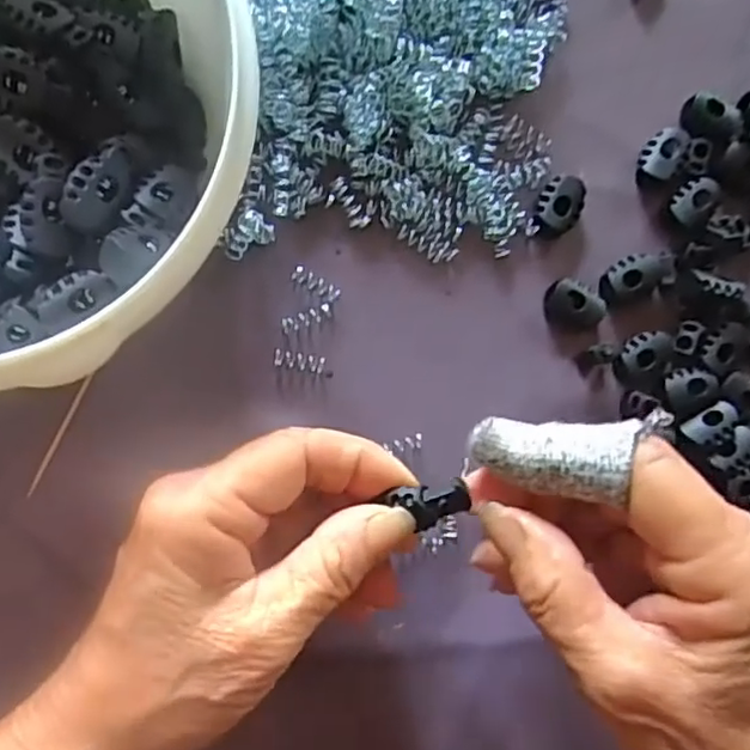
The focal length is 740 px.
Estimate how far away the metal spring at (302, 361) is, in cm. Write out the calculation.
Opposite edges: (272, 360), (331, 370)
Actual size ~ 2.2 cm
Apparent size = sqrt((331 - 272)**2 + (370 - 360)**2) = 60 px
Distance = focal length * actual size / apparent size = 740 * 2.2 / 60 = 27.1 cm
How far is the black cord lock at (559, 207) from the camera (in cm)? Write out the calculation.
Opposite edges: (557, 176), (557, 238)
Actual size ~ 2.4 cm
Apparent size = 238 - 176 = 62 px
Distance = focal length * actual size / apparent size = 740 * 2.4 / 62 = 28.6 cm
